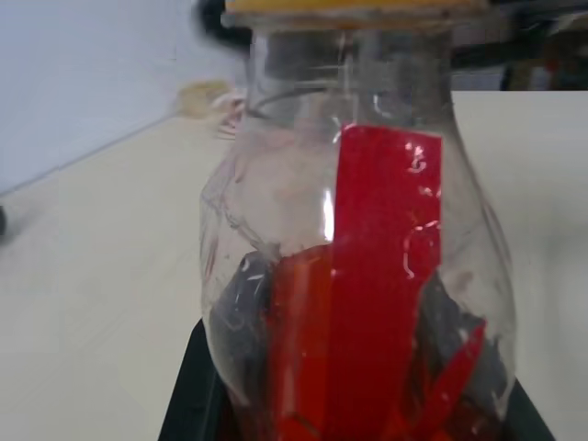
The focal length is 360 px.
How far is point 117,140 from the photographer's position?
2.321 ft

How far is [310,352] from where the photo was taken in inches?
2.74

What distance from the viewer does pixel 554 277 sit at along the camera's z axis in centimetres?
25.7

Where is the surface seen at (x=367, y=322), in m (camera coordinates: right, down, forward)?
(0.014, 0.019, 0.068)

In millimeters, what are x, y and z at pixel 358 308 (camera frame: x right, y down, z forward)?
(12, 16, 68)

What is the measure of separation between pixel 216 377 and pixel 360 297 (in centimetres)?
3.0

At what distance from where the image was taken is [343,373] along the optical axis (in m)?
0.069

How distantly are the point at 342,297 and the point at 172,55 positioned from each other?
33.15 inches

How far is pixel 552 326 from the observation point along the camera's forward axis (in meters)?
0.226

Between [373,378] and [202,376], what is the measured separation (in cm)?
3.2

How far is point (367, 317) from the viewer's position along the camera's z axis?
0.068 m

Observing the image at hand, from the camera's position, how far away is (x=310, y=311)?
0.070 meters

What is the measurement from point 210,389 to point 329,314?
2.5 centimetres

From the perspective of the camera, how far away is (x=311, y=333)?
0.070 m

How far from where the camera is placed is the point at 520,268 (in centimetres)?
26.4

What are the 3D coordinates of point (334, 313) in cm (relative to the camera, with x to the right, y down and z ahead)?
(0.8, 1.7, 6.9)

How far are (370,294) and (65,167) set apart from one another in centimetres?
70.9
